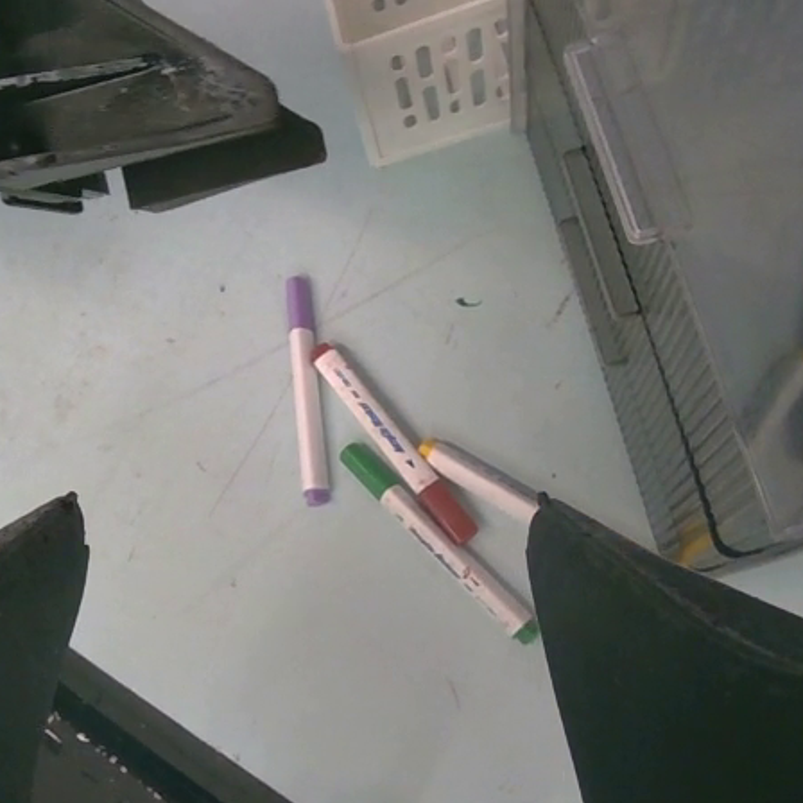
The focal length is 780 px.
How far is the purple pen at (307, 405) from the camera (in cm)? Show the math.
Real span ≈ 12.5 cm
Edge pixels: (297, 276), (316, 506)
Span in pixels = √((316 - 297)² + (506 - 276)²) = 231 px
Depth = focal length × real span / span in pixels = 780 × 12.5 / 231 = 42.2 cm
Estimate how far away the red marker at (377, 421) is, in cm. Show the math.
Real span ≈ 12.2 cm
Edge pixels: (318, 346), (469, 539)
Span in pixels = √((469 - 318)² + (539 - 346)²) = 245 px
Depth = focal length × real span / span in pixels = 780 × 12.2 / 245 = 38.8 cm
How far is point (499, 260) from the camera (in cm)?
39.4
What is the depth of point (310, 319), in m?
0.41
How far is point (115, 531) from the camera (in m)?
0.41
